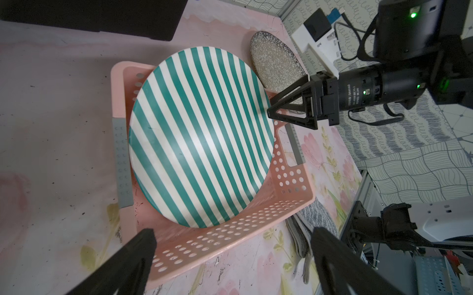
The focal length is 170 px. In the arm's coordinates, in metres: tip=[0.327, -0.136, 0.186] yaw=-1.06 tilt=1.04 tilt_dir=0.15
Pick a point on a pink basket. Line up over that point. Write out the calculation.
Pink basket: pixel (188, 246)
Spot straight below the gripper: (168, 234)
Offset right in the picture ≈ 0.017 m
Offset up in the picture ≈ -0.012 m
Picture right, in the arm's axes = (cos(yaw), sin(yaw)) = (cos(-1.06), sin(-1.06)) = (0.489, -0.872)
Picture up, in the arm's axes = (-sin(yaw), cos(yaw)) = (0.872, 0.489)
Move = offset right × picture right + offset up × picture up = 0.017 × (0.489, -0.872) + (-0.012) × (0.872, 0.489) = (-0.002, -0.021) m
New position = tip + move = (0.327, -0.136) + (-0.002, -0.021) = (0.325, -0.157) m
Length of the move = √((-0.002)² + (-0.021)²) = 0.021 m
Lined up before the move (within 0.02 m)? 0.021 ≥ 0.02, so no
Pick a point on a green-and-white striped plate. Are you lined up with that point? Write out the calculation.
Green-and-white striped plate: pixel (201, 136)
Spot straight below the gripper: (168, 234)
Offset right in the picture ≈ 0.014 m
Offset up in the picture ≈ 0.118 m
Picture right, in the arm's axes = (cos(yaw), sin(yaw)) = (cos(-1.06), sin(-1.06)) = (0.489, -0.872)
Picture up, in the arm's axes = (-sin(yaw), cos(yaw)) = (0.872, 0.489)
Move = offset right × picture right + offset up × picture up = 0.014 × (0.489, -0.872) + 0.118 × (0.872, 0.489) = (0.110, 0.045) m
New position = tip + move = (0.327, -0.136) + (0.110, 0.045) = (0.437, -0.091) m
Length of the move = √(0.110² + 0.045²) = 0.119 m
Lined up (within 0.02 m)? 0.119 ≥ 0.02, so no
